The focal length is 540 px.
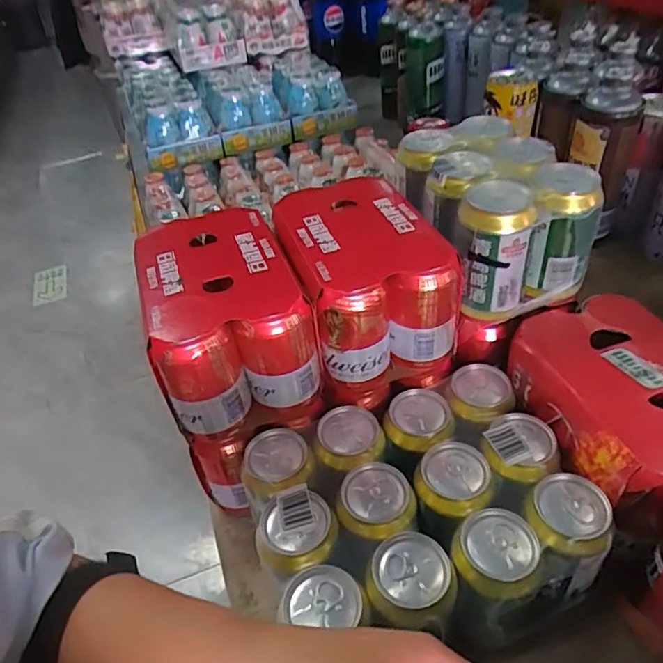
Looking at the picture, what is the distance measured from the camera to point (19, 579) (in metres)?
0.268

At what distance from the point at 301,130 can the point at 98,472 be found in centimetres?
140.7

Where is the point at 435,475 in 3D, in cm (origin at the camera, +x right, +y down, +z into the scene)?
(8.4, 11.6, 44.0)

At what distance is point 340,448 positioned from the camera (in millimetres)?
465

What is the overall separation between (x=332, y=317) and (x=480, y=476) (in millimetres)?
174

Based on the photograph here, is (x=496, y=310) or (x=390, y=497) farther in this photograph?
(x=496, y=310)

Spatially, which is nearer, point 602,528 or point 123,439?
point 602,528

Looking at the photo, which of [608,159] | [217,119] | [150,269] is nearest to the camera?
[150,269]

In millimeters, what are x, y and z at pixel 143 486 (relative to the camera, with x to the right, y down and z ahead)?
(-623, 515, 1804)

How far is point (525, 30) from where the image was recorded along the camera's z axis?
92.1 cm

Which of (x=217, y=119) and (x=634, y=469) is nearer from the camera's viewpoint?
(x=634, y=469)

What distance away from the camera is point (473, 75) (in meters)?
1.084

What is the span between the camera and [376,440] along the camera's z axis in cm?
47.2

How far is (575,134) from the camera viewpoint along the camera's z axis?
738mm

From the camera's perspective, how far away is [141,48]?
1.158 m

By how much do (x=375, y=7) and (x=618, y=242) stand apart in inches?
39.10

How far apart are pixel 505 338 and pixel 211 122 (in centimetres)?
71.5

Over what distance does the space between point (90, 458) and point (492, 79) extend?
173.2cm

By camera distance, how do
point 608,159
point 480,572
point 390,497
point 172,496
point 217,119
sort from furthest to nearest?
point 172,496 → point 217,119 → point 608,159 → point 390,497 → point 480,572

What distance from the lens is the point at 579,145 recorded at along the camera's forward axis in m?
0.746

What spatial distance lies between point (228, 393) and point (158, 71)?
3.048 ft

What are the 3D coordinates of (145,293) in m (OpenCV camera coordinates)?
(-0.157, -0.032, 0.458)

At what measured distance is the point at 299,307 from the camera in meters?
0.435
